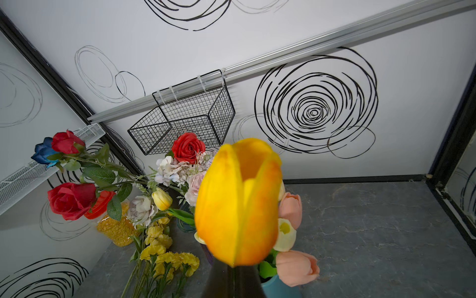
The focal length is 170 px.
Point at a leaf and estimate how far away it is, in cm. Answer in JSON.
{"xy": [126, 187], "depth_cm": 40.6}
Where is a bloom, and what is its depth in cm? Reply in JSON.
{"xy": [296, 265], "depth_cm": 18.5}
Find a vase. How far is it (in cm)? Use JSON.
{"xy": [275, 286], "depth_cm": 25.4}
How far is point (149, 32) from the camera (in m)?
0.471
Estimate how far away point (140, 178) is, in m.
0.372
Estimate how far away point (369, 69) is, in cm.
39.3
